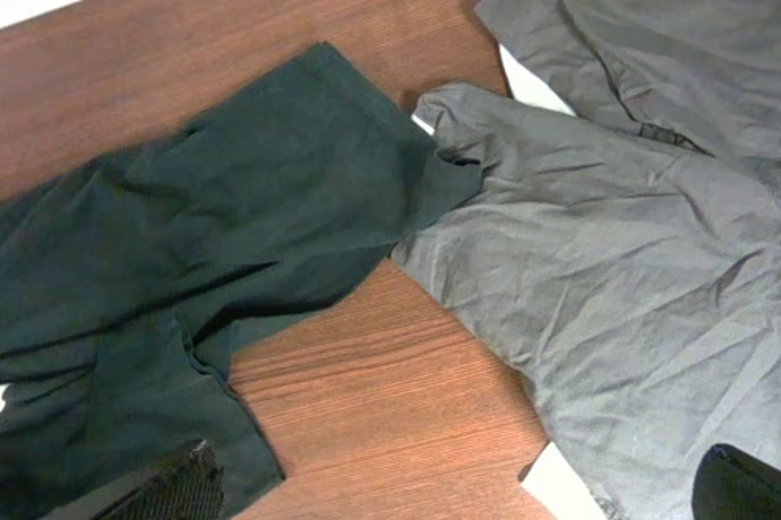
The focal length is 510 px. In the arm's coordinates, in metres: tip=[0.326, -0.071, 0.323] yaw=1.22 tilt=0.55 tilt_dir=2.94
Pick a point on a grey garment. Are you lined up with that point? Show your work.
Grey garment: at (699, 284)
Going straight down, the gripper lands at: (494, 369)
Gap right in the picture ≈ 0.152 m
Gap up in the picture ≈ 0.066 m
Picture right, in the arm's axes = (cos(yaw), sin(yaw)) = (cos(1.22), sin(1.22)) = (0.344, 0.939)
Picture up, in the arm's axes = (-sin(yaw), cos(yaw)) = (-0.939, 0.344)
Move = gap right × picture right + gap up × picture up = 0.152 × (0.344, 0.939) + 0.066 × (-0.939, 0.344) = (-0.010, 0.165) m
Goal = tip + move = (0.326, -0.071) + (-0.010, 0.165) = (0.316, 0.094) m
Distance to move = √((-0.010)² + 0.165²) = 0.165 m
Lined up (within 0.02 m)? 0.165 ≥ 0.02, so no
